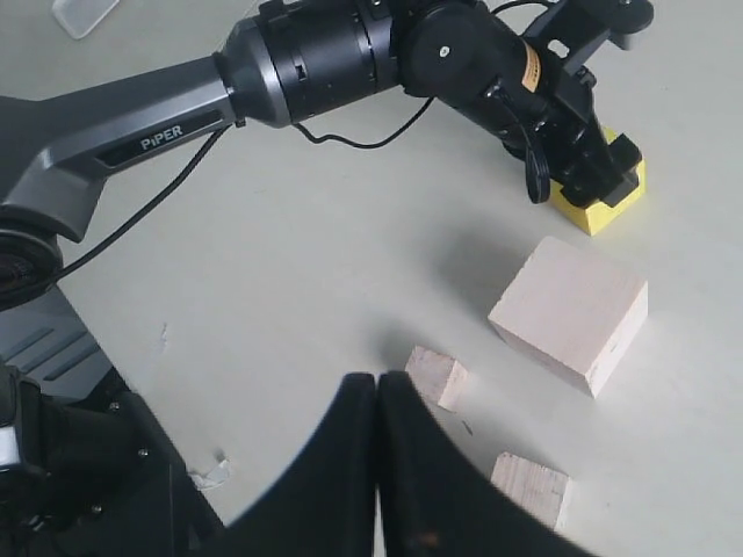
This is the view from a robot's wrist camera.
Q: Mirror the photo across its vertical centre line. From the large pale wood cube seen at (568, 312), which way is the smallest greyish cube seen at (437, 375) now, left or right?
A: right
Q: Would a robot be mistaken if it reported that the smallest greyish cube seen at (437, 375) appears left of the large pale wood cube seen at (568, 312) in the camera image?
A: no
Q: Looking at a transparency of this image from the side where it reads correctly, is the bright yellow cube seen at (605, 205) to the left or right?
A: right
